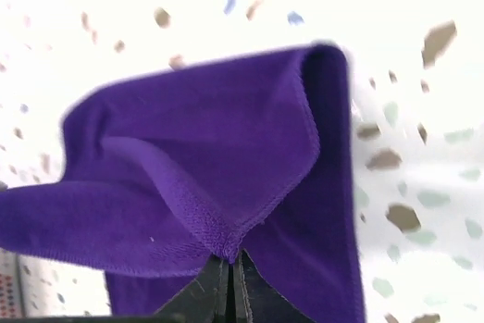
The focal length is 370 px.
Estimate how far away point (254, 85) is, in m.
0.267
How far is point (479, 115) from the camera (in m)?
0.197
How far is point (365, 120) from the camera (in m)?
0.232
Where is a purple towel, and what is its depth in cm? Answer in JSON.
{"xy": [222, 157], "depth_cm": 27.6}
